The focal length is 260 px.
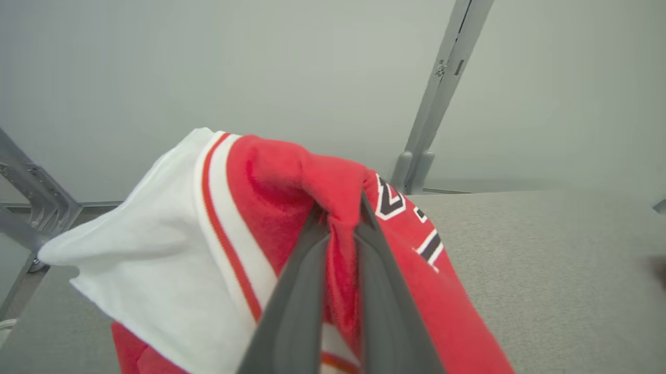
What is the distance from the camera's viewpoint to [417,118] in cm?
64.0

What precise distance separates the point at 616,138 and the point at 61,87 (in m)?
1.431

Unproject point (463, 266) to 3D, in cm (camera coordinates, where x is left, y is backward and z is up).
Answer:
(-18.0, -34.4, -12.0)

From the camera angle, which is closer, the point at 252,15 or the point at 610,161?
the point at 252,15

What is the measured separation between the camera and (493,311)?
302mm

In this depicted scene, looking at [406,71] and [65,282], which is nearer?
[65,282]

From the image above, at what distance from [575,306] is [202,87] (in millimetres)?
722

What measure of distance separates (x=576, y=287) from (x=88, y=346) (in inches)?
23.75

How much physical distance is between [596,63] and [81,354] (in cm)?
104.0

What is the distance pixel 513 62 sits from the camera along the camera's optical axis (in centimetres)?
55.4

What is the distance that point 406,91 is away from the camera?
1.903 ft

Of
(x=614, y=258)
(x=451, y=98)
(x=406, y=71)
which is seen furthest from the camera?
(x=451, y=98)

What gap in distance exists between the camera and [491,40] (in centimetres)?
51.7

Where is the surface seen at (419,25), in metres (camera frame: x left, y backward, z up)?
(-0.168, -0.483, 0.297)

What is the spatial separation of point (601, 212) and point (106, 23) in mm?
962

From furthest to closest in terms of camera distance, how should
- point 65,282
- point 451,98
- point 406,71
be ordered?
point 451,98, point 406,71, point 65,282

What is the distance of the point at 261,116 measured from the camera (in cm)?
58.7

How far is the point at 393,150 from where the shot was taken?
70.7 centimetres

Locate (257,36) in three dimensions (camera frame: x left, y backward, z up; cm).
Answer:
(14.0, -46.7, 26.7)

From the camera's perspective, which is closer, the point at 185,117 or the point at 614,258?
the point at 614,258

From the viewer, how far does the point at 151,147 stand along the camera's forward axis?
2.015 ft

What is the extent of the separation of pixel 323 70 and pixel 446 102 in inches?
12.22

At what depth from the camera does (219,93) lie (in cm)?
53.9
